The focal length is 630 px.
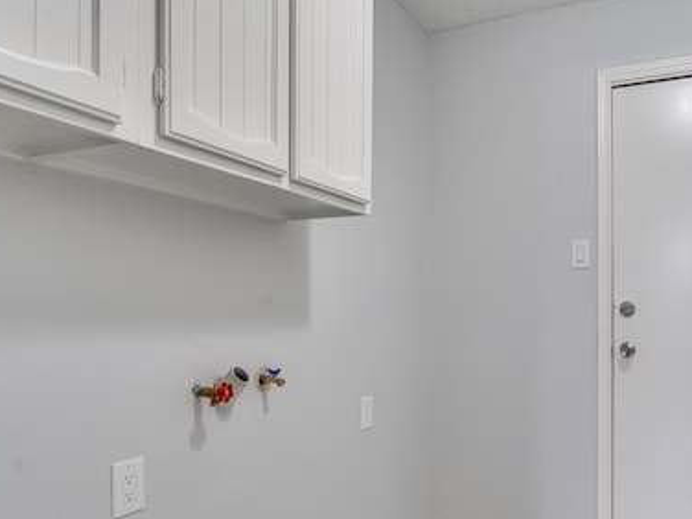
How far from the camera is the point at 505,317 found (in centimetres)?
273

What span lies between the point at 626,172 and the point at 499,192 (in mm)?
544

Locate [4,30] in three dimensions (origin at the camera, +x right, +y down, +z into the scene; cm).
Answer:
(-47, -32, 96)

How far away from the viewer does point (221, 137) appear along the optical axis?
4.31ft

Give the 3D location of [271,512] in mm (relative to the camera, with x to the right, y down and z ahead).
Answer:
(-216, 748, 1849)

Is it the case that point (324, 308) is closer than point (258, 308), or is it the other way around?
point (258, 308)

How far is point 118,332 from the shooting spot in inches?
55.8

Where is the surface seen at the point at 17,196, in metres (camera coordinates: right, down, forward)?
(-0.59, -0.11, 1.24)

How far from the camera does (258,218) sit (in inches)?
73.0

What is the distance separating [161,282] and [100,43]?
598mm

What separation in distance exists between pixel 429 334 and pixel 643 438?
1027mm

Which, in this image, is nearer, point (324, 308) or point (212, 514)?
point (212, 514)

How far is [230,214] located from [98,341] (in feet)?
1.70

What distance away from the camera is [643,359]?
2.42 meters

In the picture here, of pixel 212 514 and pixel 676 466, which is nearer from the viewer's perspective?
pixel 212 514

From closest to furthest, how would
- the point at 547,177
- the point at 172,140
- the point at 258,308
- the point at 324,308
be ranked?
1. the point at 172,140
2. the point at 258,308
3. the point at 324,308
4. the point at 547,177

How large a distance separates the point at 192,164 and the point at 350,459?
136cm

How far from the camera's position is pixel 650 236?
95.8 inches

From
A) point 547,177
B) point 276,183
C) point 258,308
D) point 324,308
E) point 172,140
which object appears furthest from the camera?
point 547,177

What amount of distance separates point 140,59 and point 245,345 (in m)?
0.85

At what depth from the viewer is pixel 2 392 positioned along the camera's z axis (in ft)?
3.92

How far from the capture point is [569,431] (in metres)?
2.54

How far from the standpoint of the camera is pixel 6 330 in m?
1.21
